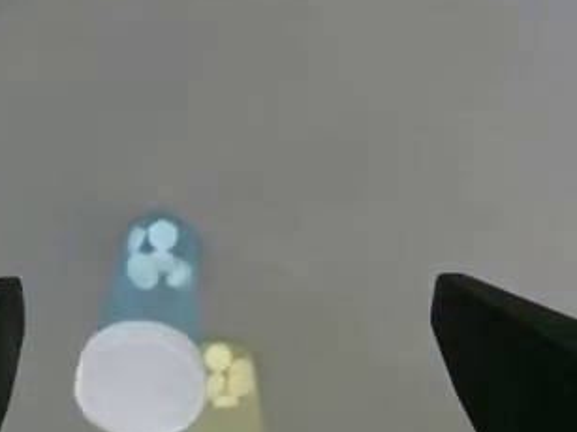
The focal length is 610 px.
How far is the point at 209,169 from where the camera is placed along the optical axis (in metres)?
0.169

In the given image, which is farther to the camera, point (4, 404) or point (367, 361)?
point (367, 361)

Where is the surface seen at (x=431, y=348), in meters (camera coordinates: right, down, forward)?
(0.045, 0.042, 0.206)

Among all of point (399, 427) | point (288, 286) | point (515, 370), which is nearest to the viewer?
point (515, 370)

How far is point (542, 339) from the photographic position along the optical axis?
0.086m

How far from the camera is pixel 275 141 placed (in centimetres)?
16.8

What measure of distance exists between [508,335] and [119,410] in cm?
7.6

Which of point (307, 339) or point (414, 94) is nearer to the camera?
point (414, 94)

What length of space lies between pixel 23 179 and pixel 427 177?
113mm

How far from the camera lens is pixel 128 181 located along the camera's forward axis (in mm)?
167

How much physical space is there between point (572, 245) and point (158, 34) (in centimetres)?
13.5

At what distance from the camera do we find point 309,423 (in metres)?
0.215

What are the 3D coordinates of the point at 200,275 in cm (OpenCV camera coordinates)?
(-2.7, 1.8, 18.2)

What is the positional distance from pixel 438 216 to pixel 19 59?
0.125m

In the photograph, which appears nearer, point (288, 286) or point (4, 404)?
point (4, 404)

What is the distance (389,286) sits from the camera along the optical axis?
194mm

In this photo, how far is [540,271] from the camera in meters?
0.199

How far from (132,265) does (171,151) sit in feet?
0.109

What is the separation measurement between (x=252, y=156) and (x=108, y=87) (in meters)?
0.043

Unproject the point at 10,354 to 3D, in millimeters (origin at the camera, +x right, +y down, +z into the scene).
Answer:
(-46, 23, 95)

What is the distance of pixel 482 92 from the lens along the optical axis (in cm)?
17.1

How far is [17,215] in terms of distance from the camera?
165 millimetres

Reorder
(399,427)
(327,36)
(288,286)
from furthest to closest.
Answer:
(399,427)
(288,286)
(327,36)
